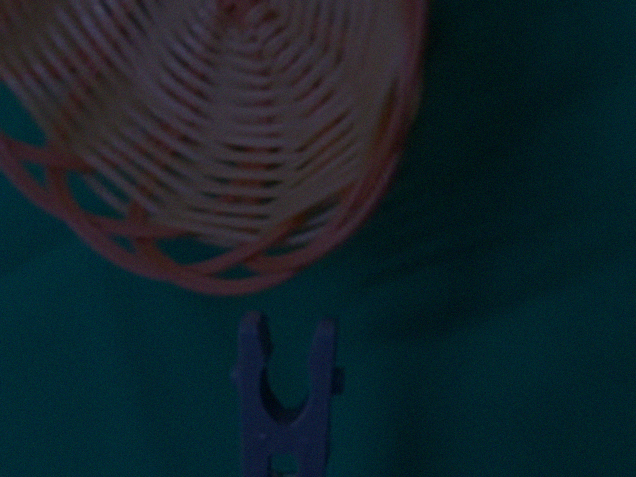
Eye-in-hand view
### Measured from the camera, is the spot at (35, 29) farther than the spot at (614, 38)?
Yes.

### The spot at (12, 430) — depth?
408 millimeters.

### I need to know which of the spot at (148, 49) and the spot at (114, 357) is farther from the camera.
The spot at (114, 357).

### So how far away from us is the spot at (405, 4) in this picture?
260 millimeters.

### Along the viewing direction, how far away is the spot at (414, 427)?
334 millimeters.

